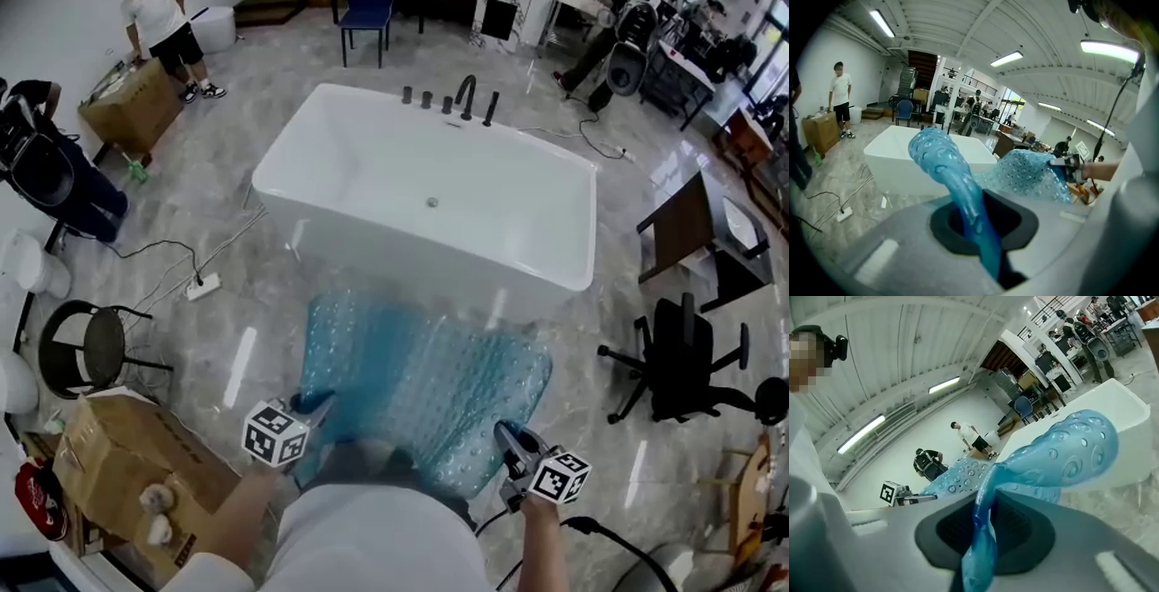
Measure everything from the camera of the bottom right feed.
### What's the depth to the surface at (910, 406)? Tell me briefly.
Looking through the camera, the surface at (910, 406) is about 115.1 in away.

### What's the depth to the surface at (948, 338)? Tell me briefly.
Looking through the camera, the surface at (948, 338) is about 72.9 in away.

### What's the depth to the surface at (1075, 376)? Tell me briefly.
Looking through the camera, the surface at (1075, 376) is about 77.7 in away.

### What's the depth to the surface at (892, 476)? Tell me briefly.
Looking through the camera, the surface at (892, 476) is about 114.1 in away.

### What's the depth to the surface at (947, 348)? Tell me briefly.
Looking through the camera, the surface at (947, 348) is about 85.1 in away.

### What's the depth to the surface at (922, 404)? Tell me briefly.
Looking through the camera, the surface at (922, 404) is about 143.8 in away.

